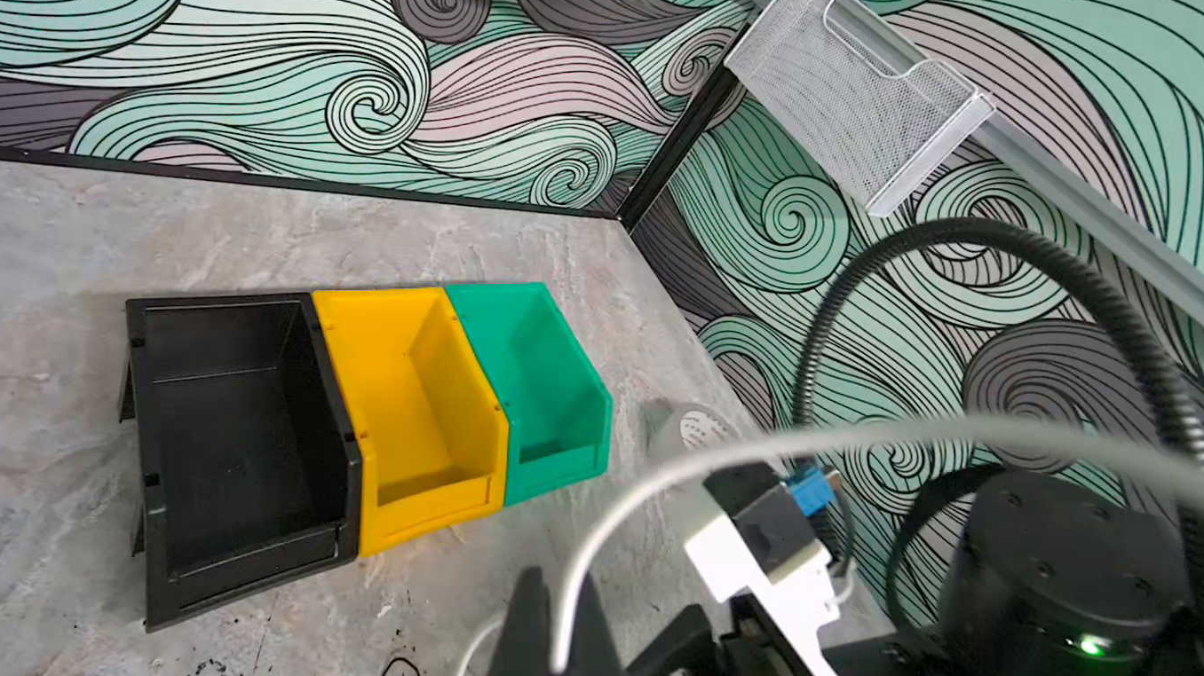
Q1. Give an estimate of the overall length of the black bin located at (x=248, y=446).
A1. Approximately 18.3 centimeters.

Q2. how far away is the green bin located at (x=543, y=380) from the yellow bin located at (x=431, y=424)
A2. Approximately 12.8 centimeters.

Q3. Guess how far the black bin located at (x=248, y=446) is from the lens.
A3. Approximately 44.5 centimeters.

